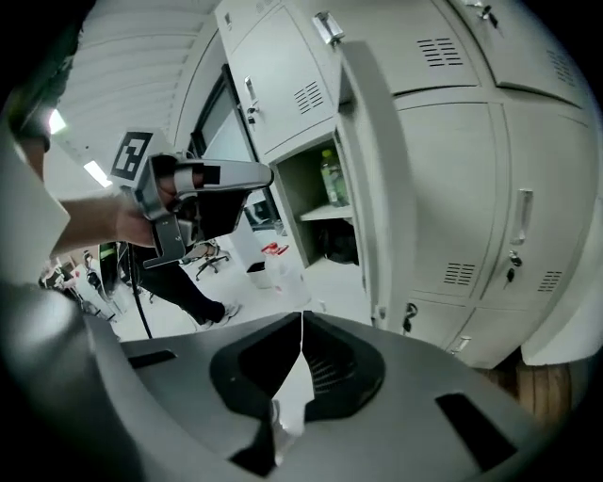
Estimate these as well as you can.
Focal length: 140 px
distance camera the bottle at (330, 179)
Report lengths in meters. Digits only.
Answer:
0.434
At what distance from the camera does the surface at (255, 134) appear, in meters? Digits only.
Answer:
0.382
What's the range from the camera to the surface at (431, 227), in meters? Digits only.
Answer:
0.237
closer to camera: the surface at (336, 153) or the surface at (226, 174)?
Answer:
surface at (226, 174)
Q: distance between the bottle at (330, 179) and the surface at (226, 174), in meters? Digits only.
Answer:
0.375
